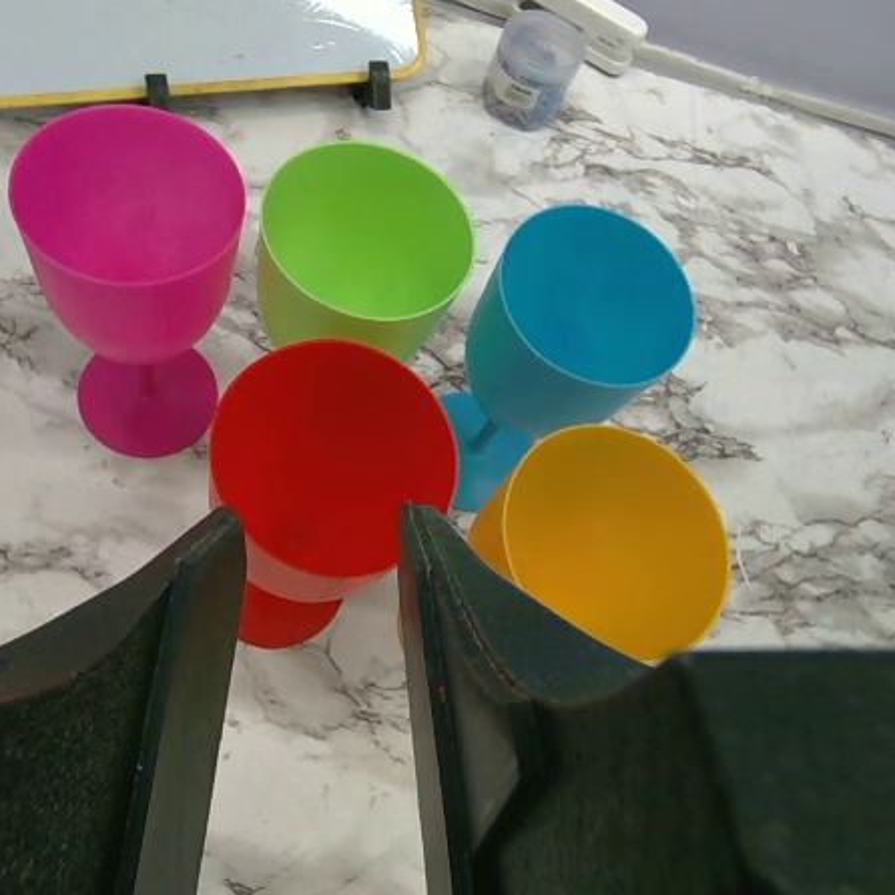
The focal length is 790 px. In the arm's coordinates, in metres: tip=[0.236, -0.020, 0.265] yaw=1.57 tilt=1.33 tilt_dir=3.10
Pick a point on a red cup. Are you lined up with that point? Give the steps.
Red cup: at (332, 438)
Spot straight below the gripper: (246, 691)
Offset right in the picture ≈ 0.019 m
Offset up in the picture ≈ 0.072 m
Picture right, in the arm's axes = (cos(yaw), sin(yaw)) = (cos(1.57), sin(1.57)) = (0.001, 1.000)
Picture up, in the arm's axes = (-sin(yaw), cos(yaw)) = (-1.000, 0.001)
Move = offset right × picture right + offset up × picture up = 0.019 × (0.001, 1.000) + 0.072 × (-1.000, 0.001) = (-0.072, 0.019) m
Goal = tip + move = (0.236, -0.020) + (-0.072, 0.019) = (0.164, -0.001) m
Distance to move = √((-0.072)² + 0.019²) = 0.074 m
Lined up (within 0.02 m)? 0.074 ≥ 0.02, so no
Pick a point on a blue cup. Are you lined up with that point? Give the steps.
Blue cup: at (584, 312)
Spot straight below the gripper: (246, 691)
Offset right in the picture ≈ 0.141 m
Offset up in the picture ≈ 0.156 m
Picture right, in the arm's axes = (cos(yaw), sin(yaw)) = (cos(1.57), sin(1.57)) = (0.001, 1.000)
Picture up, in the arm's axes = (-sin(yaw), cos(yaw)) = (-1.000, 0.001)
Move = offset right × picture right + offset up × picture up = 0.141 × (0.001, 1.000) + 0.156 × (-1.000, 0.001) = (-0.156, 0.141) m
Goal = tip + move = (0.236, -0.020) + (-0.156, 0.141) = (0.080, 0.121) m
Distance to move = √((-0.156)² + 0.141²) = 0.210 m
Lined up (within 0.02 m)? 0.210 ≥ 0.02, so no
